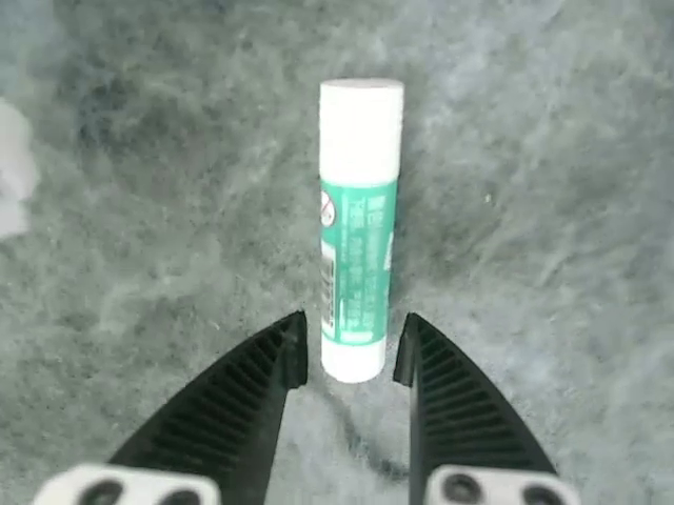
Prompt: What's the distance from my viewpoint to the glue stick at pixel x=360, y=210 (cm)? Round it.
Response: Estimated at 12 cm.

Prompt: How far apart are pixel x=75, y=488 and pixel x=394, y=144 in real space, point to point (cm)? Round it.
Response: About 9 cm.

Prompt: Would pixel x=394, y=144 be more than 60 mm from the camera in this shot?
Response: yes

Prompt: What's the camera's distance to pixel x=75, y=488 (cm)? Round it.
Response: I'd estimate 7 cm.

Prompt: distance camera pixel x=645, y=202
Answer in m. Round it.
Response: Looks like 0.13 m.

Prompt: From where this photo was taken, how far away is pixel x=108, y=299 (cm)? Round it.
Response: It's 15 cm away.

